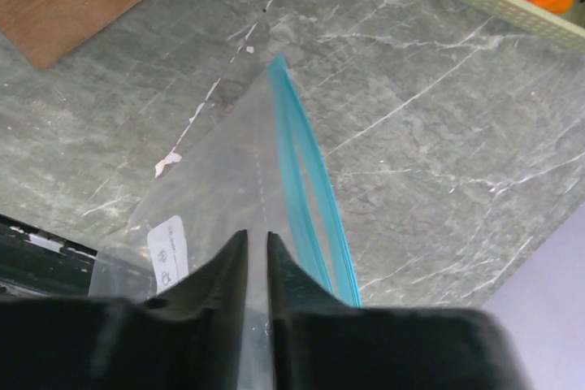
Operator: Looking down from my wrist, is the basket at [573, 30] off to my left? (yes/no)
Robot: no
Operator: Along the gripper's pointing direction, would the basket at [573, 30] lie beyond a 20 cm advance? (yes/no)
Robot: yes
